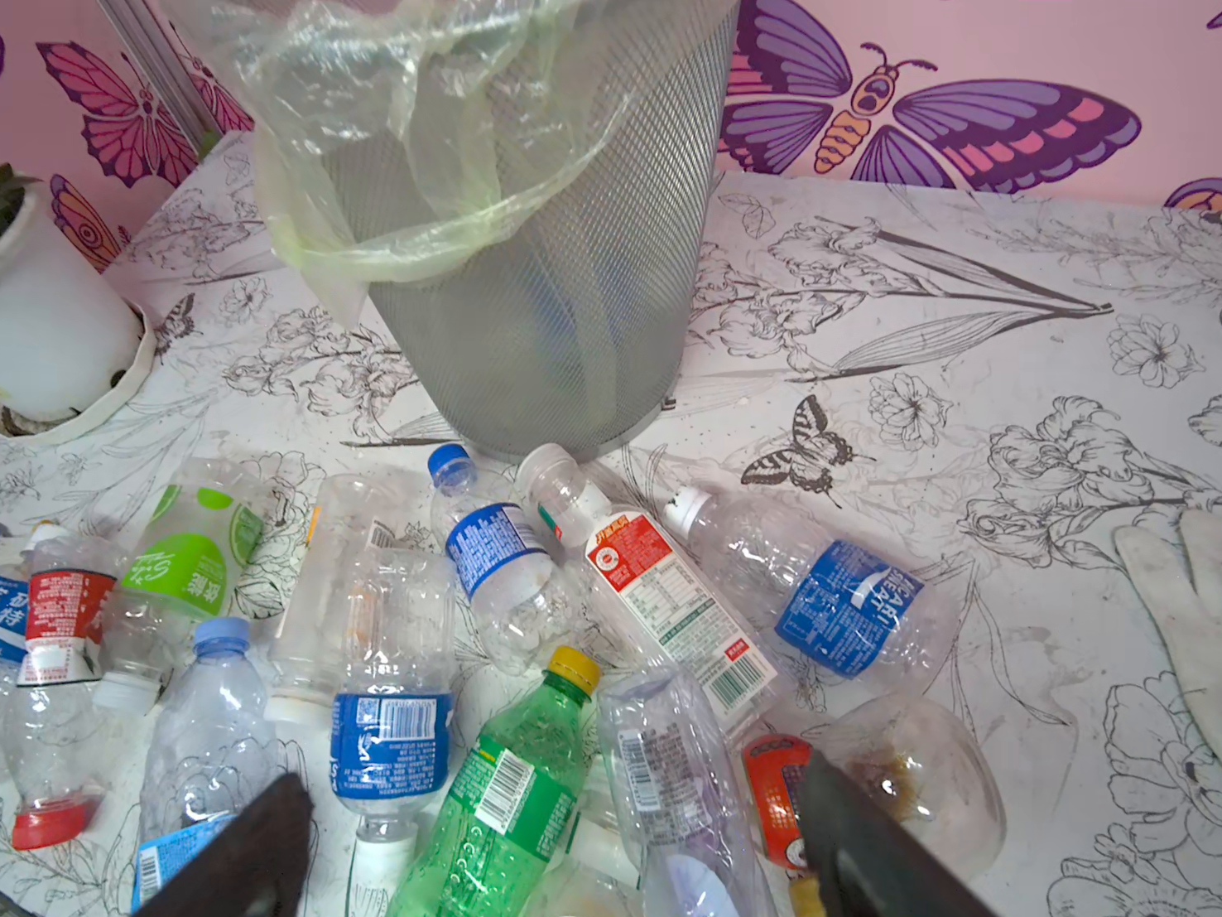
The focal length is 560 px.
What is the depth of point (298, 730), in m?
0.36
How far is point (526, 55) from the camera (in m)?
0.19
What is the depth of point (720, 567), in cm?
35.3
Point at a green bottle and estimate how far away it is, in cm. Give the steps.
Pixel: (472, 878)
Endpoints: (446, 796), (557, 845)
Apparent size = √((557 - 446)² + (845 - 796)²) = 121 px
True size ≈ 5.9 cm
Depth = focal length · true size / apparent size = 560 · 5.9 / 121 = 27.3 cm
